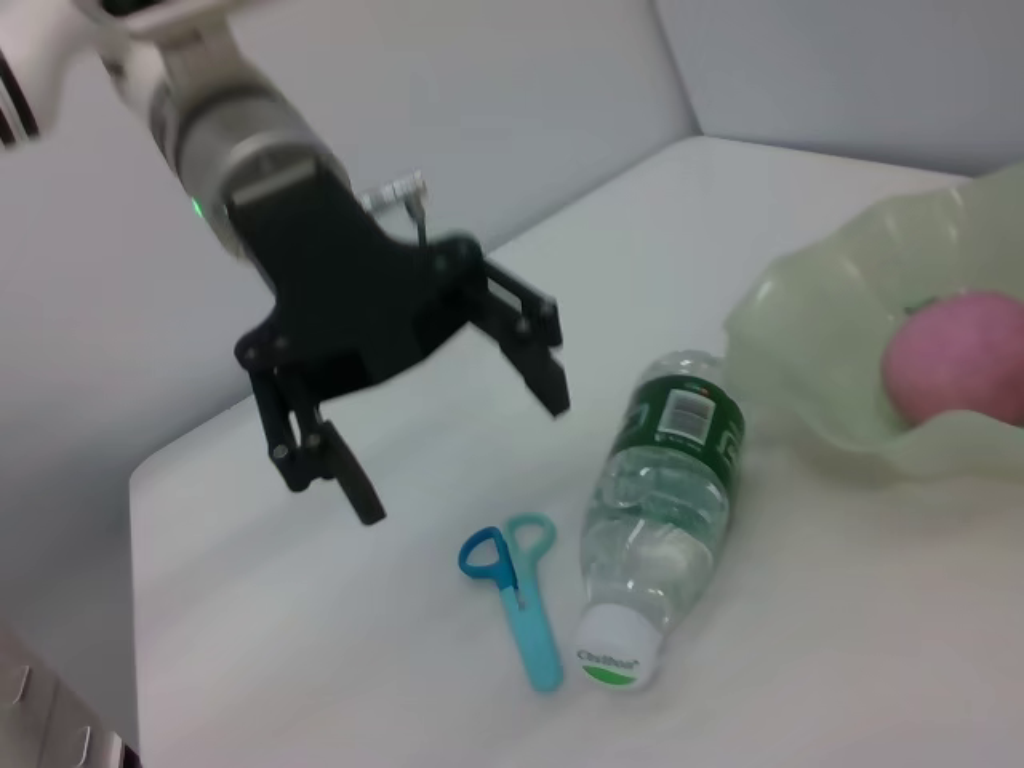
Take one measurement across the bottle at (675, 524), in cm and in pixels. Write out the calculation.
Physical span ≈ 5.8 cm
Endpoints: (592, 501), (723, 538)
Span in the image = √((723 − 592)² + (538 − 501)²) = 136 px
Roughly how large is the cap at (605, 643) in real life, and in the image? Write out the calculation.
Physical span ≈ 3.1 cm
Endpoints: (576, 636), (657, 656)
Span in the image = √((657 − 576)² + (656 − 636)²) = 83 px
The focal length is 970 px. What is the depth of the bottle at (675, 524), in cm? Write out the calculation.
Depth = focal length × physical span / span in the image = 970 × 5.8 / 136 = 41.4 cm
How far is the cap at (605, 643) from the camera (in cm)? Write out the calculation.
Depth = focal length × physical span / span in the image = 970 × 3.1 / 83 = 36.2 cm
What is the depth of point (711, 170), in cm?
82.1
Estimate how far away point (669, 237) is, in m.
0.744
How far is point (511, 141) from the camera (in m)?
0.860
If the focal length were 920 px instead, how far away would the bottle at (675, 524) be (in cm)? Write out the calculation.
Depth = focal length × physical span / span in the image = 920 × 5.8 / 136 = 39.2 cm
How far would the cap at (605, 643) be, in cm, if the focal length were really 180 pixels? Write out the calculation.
Depth = focal length × physical span / span in the image = 180 × 3.1 / 83 = 6.7 cm
